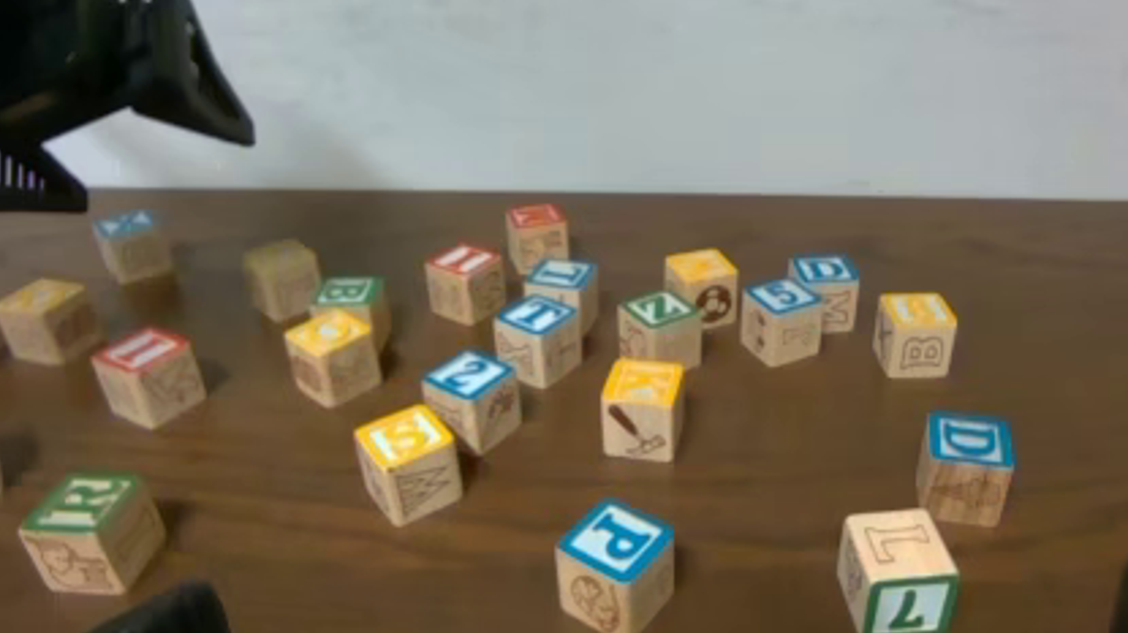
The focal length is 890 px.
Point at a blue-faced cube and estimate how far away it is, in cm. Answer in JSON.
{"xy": [615, 550], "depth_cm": 28.8}
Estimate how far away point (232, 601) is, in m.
0.308
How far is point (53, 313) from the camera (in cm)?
42.6
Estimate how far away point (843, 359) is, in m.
0.439
